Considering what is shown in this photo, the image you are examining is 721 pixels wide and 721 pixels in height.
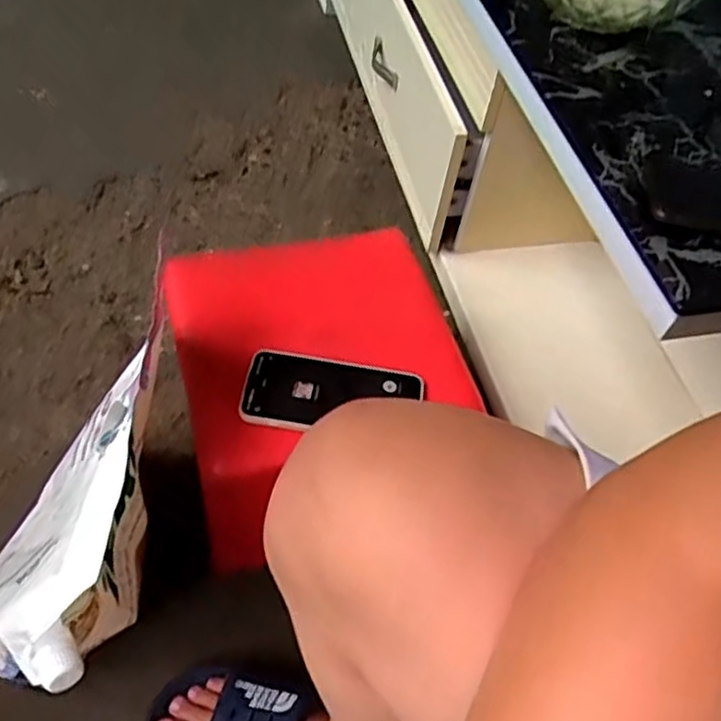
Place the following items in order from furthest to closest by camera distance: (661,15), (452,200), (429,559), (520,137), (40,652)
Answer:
(452,200) > (520,137) > (661,15) > (40,652) > (429,559)

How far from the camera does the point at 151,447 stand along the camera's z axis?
898mm

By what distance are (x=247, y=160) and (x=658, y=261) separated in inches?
35.31

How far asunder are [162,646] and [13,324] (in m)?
0.540

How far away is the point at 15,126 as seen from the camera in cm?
131.3

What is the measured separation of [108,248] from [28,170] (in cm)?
35.4

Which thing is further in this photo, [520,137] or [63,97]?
[63,97]

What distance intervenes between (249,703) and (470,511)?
0.489 meters

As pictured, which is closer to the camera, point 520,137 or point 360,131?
point 520,137

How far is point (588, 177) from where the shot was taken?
0.585m

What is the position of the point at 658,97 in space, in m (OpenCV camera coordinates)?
(0.284, -0.250, 0.660)

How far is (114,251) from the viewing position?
111.2 centimetres

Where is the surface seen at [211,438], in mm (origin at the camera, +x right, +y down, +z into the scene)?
(-134, 70, 625)

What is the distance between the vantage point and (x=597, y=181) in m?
0.580

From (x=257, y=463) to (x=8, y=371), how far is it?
0.542 meters

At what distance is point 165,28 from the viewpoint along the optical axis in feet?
5.587

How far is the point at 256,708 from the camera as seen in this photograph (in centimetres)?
65.7

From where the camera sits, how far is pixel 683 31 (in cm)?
73.1

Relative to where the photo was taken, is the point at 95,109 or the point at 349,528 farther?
the point at 95,109

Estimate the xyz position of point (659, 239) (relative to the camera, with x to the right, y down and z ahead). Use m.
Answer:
(0.234, -0.094, 0.541)

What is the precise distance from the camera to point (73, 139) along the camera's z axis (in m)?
1.330

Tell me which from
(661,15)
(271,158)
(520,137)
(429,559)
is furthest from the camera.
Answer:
(271,158)

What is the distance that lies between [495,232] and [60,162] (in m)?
0.861
